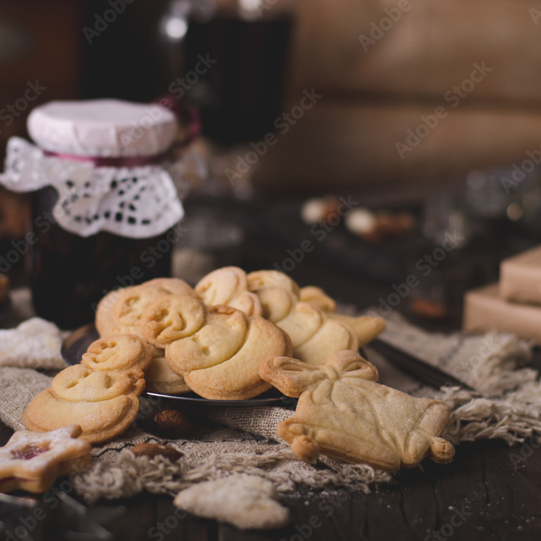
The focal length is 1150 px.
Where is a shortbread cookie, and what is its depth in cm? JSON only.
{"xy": [357, 415], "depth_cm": 48.8}
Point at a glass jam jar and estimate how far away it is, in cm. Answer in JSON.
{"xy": [95, 201], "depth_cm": 58.0}
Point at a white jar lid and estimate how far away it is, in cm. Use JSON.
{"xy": [103, 127], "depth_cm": 56.9}
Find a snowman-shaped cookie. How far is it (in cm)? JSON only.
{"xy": [212, 345], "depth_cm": 50.7}
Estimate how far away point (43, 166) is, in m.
0.581
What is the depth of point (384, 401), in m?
0.497
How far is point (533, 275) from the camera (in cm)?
62.1
